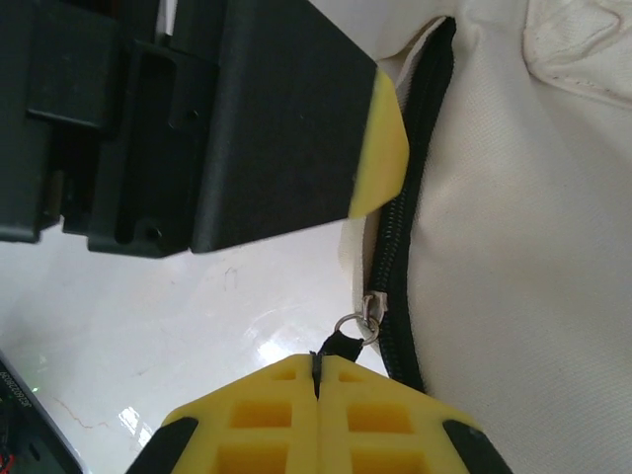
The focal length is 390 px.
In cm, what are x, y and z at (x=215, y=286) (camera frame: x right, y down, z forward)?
(-6.9, 3.5, 27.4)

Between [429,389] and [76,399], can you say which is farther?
[76,399]

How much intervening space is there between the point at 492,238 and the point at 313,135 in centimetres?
12.2

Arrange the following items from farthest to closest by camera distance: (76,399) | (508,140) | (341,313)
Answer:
(76,399) > (341,313) > (508,140)

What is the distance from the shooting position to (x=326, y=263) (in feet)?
0.805

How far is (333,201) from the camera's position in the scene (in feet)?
0.311

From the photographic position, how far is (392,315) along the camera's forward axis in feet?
0.635

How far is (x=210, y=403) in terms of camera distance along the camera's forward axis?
69 mm

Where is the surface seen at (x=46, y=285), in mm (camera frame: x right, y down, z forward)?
(-235, 43, 338)

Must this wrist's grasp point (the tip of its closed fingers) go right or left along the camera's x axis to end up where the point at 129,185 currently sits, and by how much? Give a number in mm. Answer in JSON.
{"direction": "left", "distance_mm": 39}

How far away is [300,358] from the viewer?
0.285 ft

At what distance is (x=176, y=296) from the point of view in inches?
11.26

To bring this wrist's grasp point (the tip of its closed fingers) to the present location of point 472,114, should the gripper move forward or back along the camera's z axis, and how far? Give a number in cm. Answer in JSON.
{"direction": "forward", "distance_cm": 8.1}

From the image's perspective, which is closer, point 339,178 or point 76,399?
point 339,178

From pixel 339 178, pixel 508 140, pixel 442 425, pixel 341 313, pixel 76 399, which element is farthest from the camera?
pixel 76 399

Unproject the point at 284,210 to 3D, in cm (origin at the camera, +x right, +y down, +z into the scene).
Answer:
(-0.7, -0.6, 8.9)

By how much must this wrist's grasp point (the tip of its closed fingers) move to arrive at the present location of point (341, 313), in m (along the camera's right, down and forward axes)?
(0.015, 0.014, 0.146)

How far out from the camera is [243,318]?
265 millimetres

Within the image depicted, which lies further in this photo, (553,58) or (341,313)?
(341,313)

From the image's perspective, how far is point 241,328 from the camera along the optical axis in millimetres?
265

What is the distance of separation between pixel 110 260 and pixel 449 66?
282 millimetres

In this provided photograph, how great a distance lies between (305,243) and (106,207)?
6.99 inches

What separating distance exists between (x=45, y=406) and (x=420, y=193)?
358mm

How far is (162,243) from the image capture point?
83 millimetres

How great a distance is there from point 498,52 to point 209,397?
18.4 cm

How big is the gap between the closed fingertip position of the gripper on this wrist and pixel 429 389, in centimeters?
12.9

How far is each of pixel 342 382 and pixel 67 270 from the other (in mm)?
333
